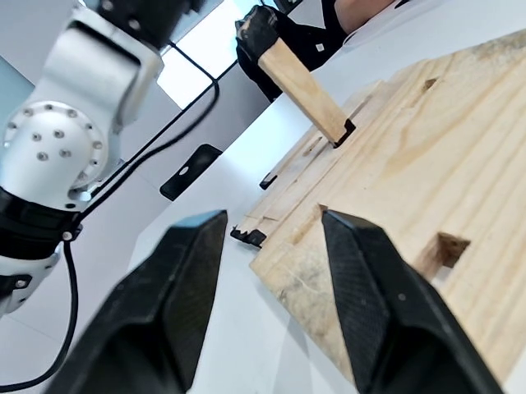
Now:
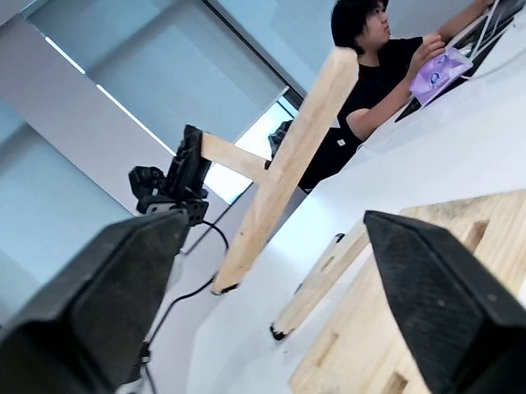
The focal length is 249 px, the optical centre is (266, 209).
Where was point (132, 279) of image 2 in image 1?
on the gripper
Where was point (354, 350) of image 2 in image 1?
hidden
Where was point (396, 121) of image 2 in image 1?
[396, 7]
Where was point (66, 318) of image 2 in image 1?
on the gripper
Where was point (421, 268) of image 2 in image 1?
on the gripper
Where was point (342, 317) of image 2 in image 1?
[332, 187]
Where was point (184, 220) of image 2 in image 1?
on the gripper
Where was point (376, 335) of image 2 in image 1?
[392, 196]
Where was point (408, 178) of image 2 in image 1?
[420, 49]
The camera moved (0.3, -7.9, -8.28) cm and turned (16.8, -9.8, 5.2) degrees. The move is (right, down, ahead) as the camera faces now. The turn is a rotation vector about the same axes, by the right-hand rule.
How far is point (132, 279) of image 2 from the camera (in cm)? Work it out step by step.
Same point in image 1: it moves with the camera, so can't triangulate
Depth ~ 6.5 cm
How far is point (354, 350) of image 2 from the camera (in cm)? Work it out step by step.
Same point in image 1: hidden, so can't triangulate
Depth ~ 21.0 cm
